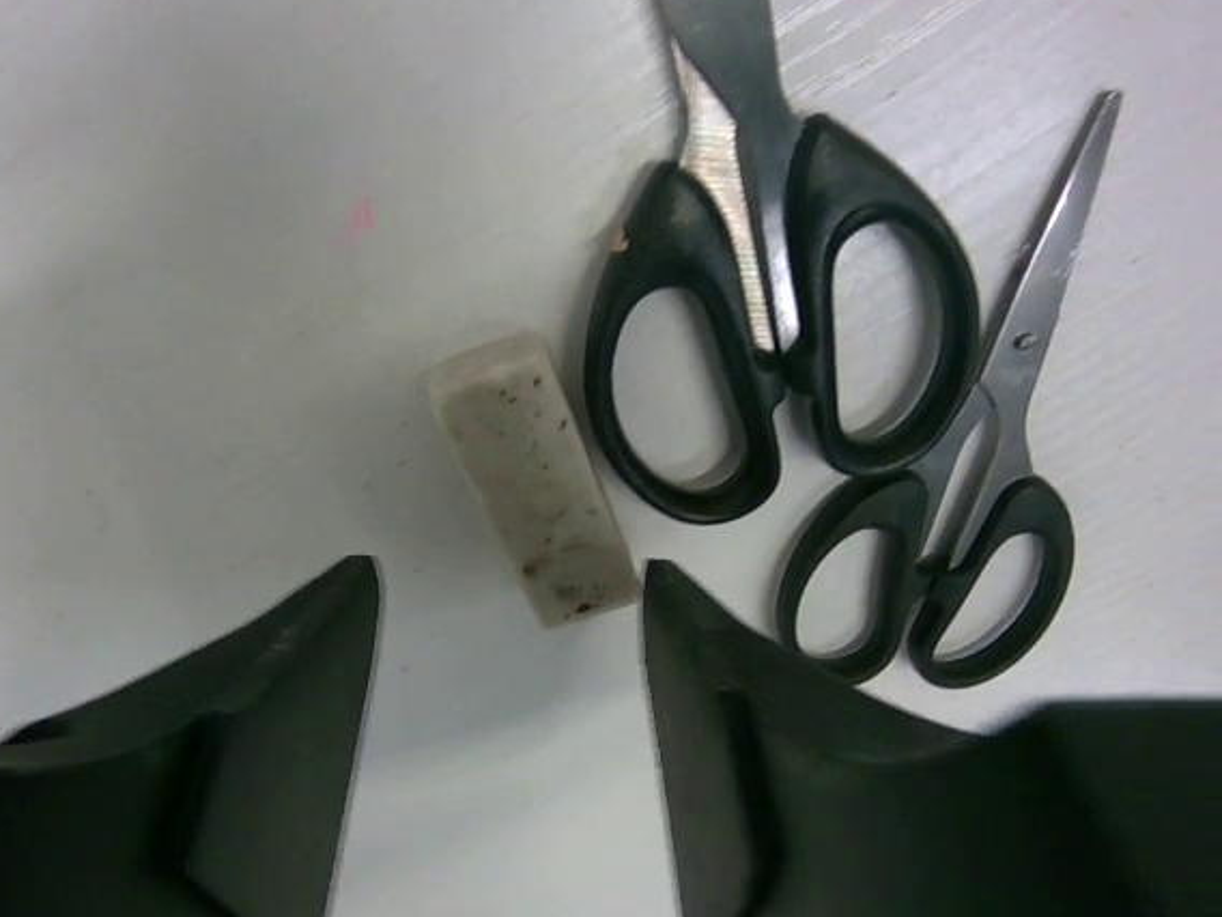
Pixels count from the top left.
(1) Ignore everything else; how wide is the small yellow-beige rubber eraser?
Solution: 0.8 inches
(2) In this picture, how far from the camera is the small yellow-beige rubber eraser?
A: 8.5 inches B: 5.3 inches C: 13.5 inches
Solution: B
